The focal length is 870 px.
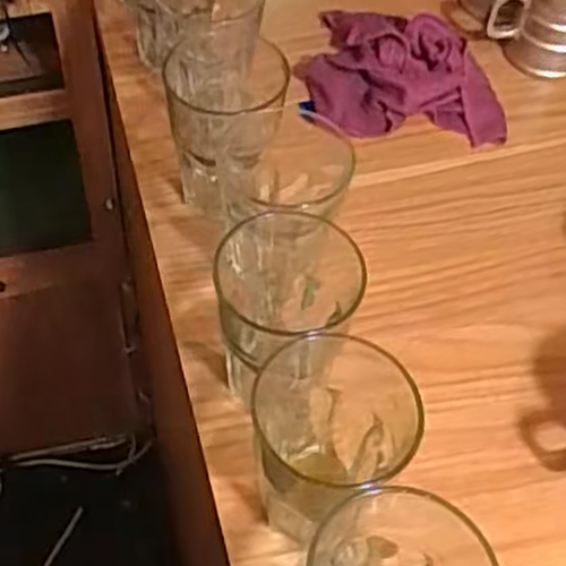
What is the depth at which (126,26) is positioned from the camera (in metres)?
0.82

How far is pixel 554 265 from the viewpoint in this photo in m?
0.68

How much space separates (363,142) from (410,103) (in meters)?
0.05

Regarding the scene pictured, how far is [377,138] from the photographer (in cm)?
74.9

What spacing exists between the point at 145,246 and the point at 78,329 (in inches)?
8.59

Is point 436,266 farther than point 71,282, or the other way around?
point 71,282

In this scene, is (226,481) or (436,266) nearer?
(226,481)

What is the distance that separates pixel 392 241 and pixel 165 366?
831mm

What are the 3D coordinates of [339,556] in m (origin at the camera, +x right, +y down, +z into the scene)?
(0.029, 0.146, 0.473)

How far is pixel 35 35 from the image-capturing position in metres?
1.03

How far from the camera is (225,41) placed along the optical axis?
670 mm

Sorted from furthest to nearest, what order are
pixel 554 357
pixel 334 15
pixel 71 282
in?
pixel 71 282
pixel 334 15
pixel 554 357

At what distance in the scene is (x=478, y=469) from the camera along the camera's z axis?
581 millimetres

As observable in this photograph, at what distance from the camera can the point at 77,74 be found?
3.393 feet

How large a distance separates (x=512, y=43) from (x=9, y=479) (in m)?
1.20

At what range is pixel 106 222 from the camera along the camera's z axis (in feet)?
3.90

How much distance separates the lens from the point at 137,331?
4.439ft

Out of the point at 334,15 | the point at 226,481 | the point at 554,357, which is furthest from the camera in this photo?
the point at 334,15

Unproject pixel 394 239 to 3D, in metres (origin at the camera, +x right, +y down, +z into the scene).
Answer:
(0.085, -0.035, 0.685)

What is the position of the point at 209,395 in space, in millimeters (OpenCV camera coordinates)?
(-51, 77, 597)

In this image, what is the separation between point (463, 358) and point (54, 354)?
88.7cm

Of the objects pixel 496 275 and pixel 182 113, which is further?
pixel 496 275

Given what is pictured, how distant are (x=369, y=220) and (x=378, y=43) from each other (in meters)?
0.18
